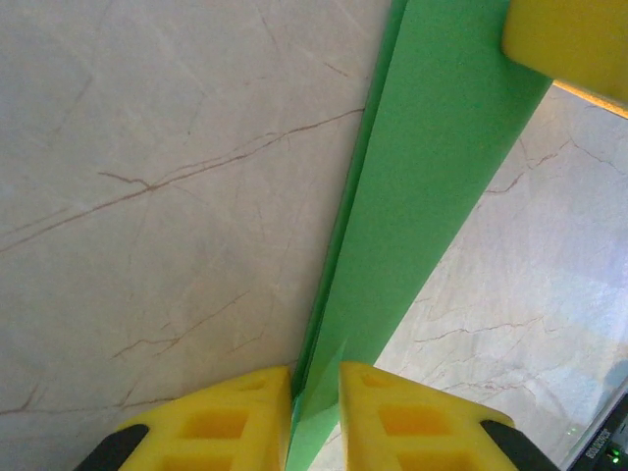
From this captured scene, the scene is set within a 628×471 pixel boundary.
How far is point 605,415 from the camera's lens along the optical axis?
14.09 inches

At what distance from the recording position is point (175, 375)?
0.245 feet

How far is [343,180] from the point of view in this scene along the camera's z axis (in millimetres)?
89

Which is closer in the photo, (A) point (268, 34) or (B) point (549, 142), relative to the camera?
(A) point (268, 34)

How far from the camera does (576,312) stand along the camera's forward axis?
8.81 inches

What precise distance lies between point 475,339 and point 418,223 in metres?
0.078

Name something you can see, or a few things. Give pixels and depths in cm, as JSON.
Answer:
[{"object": "paper plane", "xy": [432, 196], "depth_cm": 9.8}]

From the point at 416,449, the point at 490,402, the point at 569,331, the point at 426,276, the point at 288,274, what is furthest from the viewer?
the point at 569,331

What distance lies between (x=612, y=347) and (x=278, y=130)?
0.355 m

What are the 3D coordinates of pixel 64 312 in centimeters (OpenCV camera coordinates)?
(-3.8, 1.2, 6.0)

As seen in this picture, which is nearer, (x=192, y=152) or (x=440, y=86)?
(x=192, y=152)

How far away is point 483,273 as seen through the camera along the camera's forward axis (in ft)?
0.463

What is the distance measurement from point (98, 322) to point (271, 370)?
0.037 meters

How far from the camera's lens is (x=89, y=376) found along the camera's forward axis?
65mm

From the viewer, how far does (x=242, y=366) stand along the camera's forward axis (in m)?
0.084

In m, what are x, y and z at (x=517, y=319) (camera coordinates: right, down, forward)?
(0.094, 0.037, 0.171)

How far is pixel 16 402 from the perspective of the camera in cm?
5.9

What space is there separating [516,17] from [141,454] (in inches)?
4.32
